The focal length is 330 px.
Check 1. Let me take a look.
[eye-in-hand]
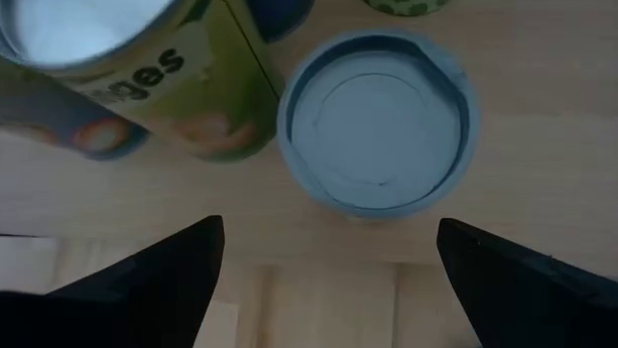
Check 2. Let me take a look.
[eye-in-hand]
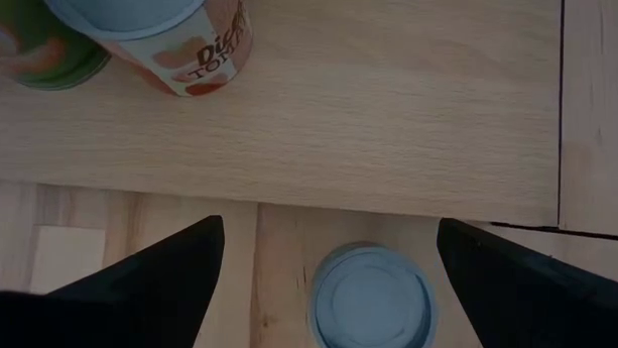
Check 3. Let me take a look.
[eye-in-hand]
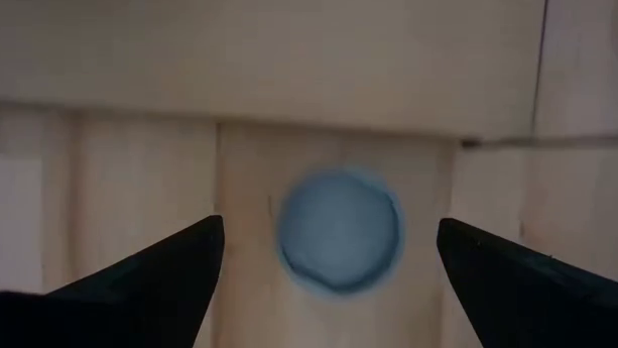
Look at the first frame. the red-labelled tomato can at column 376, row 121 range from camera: 11.1 cm.
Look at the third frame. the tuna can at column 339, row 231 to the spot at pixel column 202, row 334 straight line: 10.1 cm.
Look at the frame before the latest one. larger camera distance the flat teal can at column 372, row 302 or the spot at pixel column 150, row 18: The flat teal can at column 372, row 302.
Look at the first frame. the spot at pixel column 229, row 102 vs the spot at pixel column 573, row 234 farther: The spot at pixel column 573, row 234.
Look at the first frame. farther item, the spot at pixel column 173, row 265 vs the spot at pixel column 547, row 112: The spot at pixel column 547, row 112.
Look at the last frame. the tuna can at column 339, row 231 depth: 16.9 cm.
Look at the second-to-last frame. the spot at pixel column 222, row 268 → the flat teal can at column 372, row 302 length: 9.0 cm.
